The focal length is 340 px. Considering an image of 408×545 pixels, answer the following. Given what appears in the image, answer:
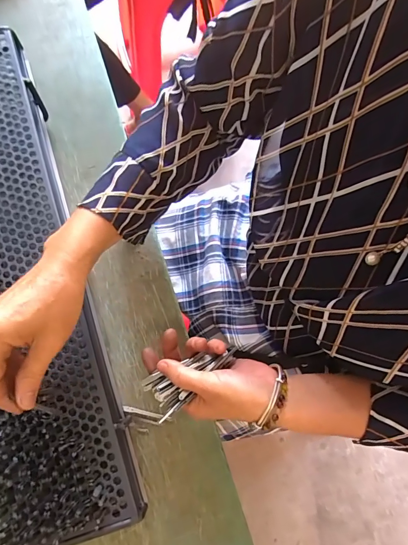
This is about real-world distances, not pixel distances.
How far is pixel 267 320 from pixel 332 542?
2.939 feet

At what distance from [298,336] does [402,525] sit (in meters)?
0.964

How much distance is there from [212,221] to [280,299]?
0.175 m

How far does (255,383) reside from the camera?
1.003ft

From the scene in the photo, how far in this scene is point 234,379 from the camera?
0.306 meters

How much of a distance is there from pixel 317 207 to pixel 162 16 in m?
0.896

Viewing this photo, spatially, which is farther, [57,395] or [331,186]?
[57,395]

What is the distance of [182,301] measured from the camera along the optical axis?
0.518 meters

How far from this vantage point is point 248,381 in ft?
1.005

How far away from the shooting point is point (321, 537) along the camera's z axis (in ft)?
2.882

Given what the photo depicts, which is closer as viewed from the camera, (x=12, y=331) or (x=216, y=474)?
(x=12, y=331)

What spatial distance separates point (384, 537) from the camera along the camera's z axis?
2.977ft

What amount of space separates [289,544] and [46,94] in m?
1.197

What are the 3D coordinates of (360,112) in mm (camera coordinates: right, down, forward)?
(103, -102, 247)

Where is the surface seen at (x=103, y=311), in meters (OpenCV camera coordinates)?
(-0.132, 0.055, 0.433)

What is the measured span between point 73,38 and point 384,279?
57.4 cm

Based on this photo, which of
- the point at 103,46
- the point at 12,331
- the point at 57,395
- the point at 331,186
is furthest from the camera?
the point at 103,46

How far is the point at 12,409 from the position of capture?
257mm

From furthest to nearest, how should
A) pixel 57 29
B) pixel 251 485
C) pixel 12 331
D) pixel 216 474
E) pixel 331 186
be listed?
pixel 251 485 > pixel 57 29 > pixel 216 474 > pixel 331 186 > pixel 12 331

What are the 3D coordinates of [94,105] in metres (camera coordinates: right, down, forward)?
(-0.164, -0.239, 0.536)

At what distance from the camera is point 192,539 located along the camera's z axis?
0.349 meters

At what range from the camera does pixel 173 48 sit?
1292mm

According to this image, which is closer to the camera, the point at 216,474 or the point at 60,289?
the point at 60,289
